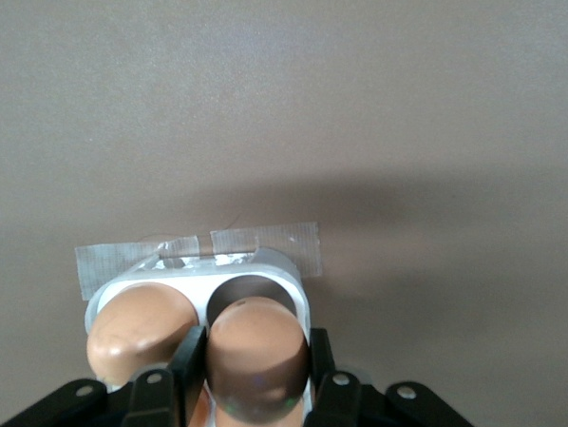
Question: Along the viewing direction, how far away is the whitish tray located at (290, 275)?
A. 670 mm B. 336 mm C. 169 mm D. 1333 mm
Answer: C

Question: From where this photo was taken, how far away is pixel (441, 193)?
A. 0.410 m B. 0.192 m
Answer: B

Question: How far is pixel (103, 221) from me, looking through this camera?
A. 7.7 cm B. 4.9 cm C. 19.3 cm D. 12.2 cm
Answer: C

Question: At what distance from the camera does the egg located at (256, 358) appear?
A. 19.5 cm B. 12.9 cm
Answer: B

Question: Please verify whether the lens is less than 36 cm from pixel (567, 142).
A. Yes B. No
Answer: A

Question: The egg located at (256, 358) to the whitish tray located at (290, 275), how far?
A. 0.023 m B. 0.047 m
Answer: B

